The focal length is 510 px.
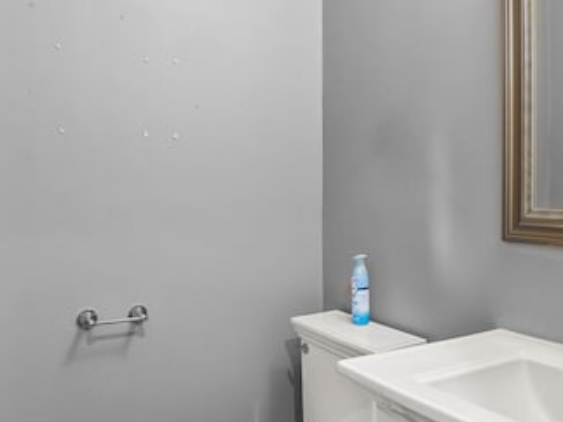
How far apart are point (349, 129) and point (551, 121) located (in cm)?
77

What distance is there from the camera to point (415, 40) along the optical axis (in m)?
1.57

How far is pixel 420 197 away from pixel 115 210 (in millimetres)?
968

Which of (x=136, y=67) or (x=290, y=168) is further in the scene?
(x=290, y=168)

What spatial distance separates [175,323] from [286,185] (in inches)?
25.4

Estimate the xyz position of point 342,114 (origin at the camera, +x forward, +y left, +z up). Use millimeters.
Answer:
(1912, -233, 365)

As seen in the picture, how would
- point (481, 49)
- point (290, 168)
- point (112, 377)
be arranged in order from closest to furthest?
point (481, 49) → point (112, 377) → point (290, 168)

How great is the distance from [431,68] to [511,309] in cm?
73

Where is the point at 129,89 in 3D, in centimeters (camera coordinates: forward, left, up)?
(167, 49, 39)

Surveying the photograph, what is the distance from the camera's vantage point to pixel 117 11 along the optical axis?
164cm

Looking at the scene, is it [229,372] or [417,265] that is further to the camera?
[229,372]

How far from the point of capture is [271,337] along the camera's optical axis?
6.39 feet

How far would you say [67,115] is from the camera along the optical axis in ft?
5.18

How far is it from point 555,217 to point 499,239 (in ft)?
0.55

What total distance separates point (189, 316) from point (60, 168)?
25.3 inches

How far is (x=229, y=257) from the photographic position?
1859 mm

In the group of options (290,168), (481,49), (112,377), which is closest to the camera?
(481,49)

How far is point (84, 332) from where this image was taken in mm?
1622

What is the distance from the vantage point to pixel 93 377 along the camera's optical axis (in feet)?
5.38

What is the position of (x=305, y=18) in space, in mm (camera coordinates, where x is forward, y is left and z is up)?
(1991, -99, 757)

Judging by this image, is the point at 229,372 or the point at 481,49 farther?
the point at 229,372

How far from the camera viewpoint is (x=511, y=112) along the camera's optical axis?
1.28 meters

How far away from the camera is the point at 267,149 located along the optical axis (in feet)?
6.31
